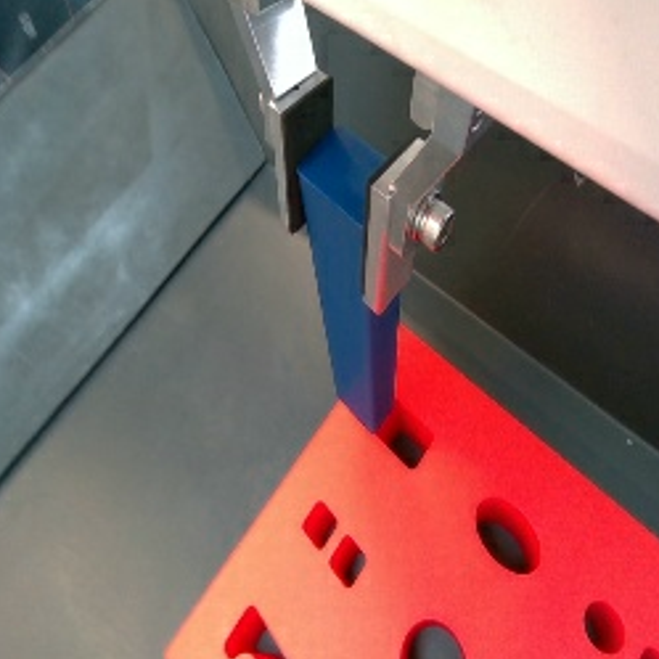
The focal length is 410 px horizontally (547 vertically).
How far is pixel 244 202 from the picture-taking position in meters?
0.467

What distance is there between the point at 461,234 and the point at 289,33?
9.06 inches

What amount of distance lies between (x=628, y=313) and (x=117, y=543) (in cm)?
39.8

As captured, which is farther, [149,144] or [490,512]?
[149,144]

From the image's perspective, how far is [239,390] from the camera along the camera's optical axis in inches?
14.69

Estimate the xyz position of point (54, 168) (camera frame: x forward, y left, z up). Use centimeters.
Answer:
(41.1, 28.0, 12.3)

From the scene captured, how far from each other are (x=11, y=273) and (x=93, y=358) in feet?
0.318

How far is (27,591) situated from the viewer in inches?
13.64

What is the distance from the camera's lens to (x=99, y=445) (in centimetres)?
38.7

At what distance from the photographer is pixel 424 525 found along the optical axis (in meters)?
0.249

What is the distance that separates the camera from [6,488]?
0.393 metres

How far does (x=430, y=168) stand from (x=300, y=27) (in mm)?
52

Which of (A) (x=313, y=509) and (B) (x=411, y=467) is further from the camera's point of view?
(B) (x=411, y=467)

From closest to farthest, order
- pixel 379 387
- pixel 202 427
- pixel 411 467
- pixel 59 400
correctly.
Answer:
pixel 379 387
pixel 411 467
pixel 202 427
pixel 59 400

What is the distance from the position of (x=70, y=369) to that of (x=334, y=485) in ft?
1.012

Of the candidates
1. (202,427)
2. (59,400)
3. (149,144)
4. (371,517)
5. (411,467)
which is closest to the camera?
(371,517)

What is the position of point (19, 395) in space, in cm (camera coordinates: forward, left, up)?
(39.9, 30.7, -4.9)

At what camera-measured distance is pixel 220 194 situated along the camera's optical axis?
1.522 feet

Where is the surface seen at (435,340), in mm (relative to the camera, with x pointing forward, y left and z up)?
(348, -89, -7)

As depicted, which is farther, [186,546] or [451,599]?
[186,546]

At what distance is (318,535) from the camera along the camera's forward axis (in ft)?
0.930

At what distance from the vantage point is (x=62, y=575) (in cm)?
34.4

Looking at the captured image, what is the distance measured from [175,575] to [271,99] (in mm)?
300
